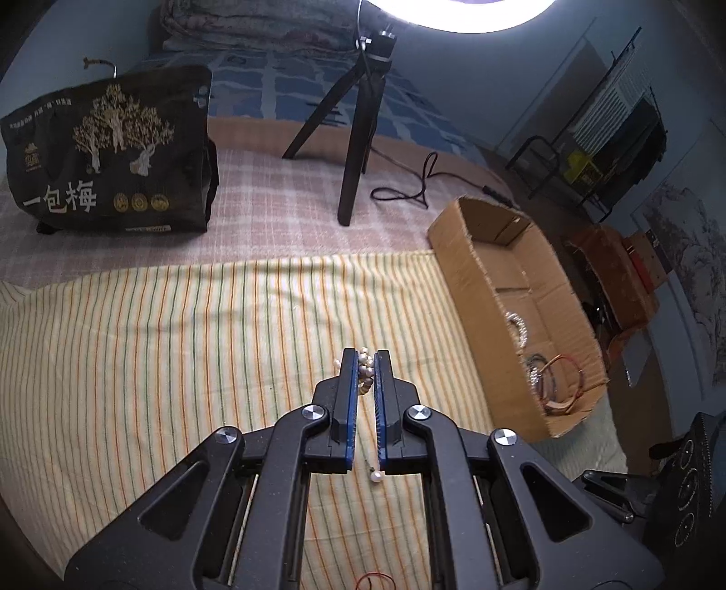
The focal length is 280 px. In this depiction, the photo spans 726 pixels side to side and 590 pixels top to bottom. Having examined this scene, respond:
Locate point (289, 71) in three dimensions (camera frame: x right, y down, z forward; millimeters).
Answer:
(-193, -561, 554)

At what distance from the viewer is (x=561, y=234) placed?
1.511m

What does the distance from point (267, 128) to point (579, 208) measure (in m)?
3.106

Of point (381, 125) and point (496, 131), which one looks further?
point (496, 131)

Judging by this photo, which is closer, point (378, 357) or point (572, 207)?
point (378, 357)

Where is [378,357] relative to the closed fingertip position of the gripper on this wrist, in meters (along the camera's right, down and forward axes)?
(0.007, -0.005, -0.013)

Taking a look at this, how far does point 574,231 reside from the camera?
1.706 meters

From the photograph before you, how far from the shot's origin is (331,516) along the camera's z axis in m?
0.141

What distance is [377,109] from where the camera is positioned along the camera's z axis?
230 mm

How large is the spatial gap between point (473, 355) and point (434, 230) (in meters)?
0.143

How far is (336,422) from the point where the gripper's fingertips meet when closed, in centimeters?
5.4

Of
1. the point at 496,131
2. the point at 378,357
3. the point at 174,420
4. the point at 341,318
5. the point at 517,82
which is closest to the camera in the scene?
the point at 378,357

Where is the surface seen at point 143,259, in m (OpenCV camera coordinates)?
(-0.185, -0.023, 0.182)

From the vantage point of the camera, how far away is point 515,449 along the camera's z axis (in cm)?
5.9

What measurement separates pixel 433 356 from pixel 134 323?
0.249 metres

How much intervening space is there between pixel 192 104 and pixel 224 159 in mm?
162

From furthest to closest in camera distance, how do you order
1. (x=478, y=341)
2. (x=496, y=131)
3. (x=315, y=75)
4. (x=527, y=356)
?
(x=496, y=131)
(x=315, y=75)
(x=527, y=356)
(x=478, y=341)

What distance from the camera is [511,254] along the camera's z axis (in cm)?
37.3

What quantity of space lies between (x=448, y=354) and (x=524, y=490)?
205 millimetres

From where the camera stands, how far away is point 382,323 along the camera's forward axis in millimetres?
238

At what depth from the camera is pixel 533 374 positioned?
10.10 inches

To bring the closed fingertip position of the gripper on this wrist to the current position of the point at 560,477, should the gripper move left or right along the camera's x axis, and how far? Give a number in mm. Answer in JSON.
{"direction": "right", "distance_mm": 50}

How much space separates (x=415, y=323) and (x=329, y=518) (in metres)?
0.179

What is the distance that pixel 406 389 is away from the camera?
9.7 centimetres

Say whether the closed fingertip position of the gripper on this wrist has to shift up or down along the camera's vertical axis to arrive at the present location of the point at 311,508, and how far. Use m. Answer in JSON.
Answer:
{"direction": "down", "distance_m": 0.112}

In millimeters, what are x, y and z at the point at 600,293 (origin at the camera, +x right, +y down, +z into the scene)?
(1402, 39, 1219)
